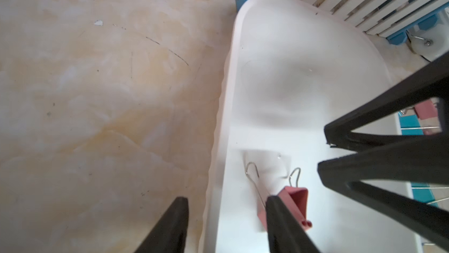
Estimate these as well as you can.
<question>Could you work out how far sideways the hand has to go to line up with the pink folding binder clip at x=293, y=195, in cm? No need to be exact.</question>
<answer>About 5 cm to the right.</answer>
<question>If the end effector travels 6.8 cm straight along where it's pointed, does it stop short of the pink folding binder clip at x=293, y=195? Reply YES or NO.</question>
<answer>NO.</answer>
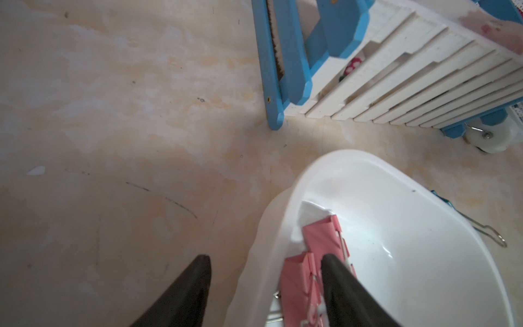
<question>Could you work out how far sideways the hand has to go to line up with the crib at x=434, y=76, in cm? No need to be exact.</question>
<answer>About 14 cm to the right.</answer>
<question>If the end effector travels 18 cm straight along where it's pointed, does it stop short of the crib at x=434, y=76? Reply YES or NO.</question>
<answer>NO.</answer>
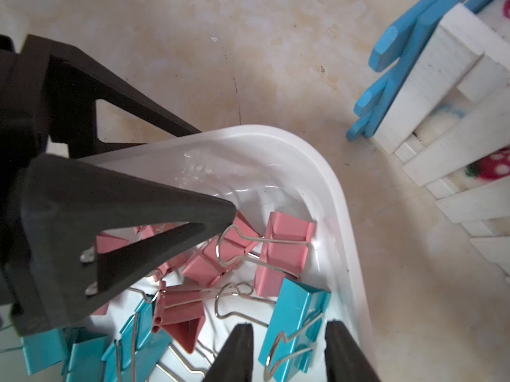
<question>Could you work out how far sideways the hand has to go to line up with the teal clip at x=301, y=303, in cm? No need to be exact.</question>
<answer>About 1 cm to the right.</answer>
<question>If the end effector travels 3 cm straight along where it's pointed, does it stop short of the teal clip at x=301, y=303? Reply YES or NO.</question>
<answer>YES.</answer>
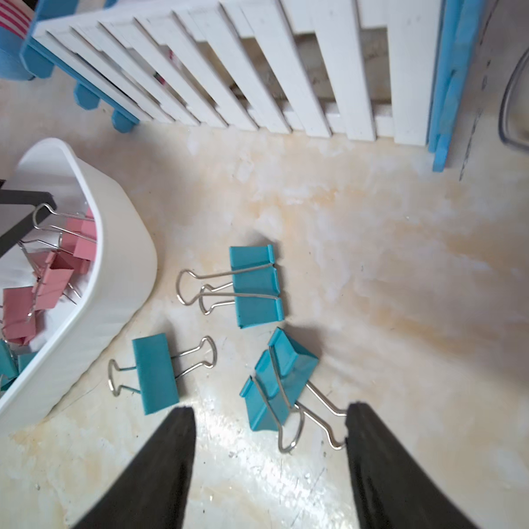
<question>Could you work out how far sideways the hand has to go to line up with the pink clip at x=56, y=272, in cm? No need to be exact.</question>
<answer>About 19 cm to the left.</answer>
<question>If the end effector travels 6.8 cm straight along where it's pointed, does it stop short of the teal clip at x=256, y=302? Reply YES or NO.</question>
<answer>YES.</answer>
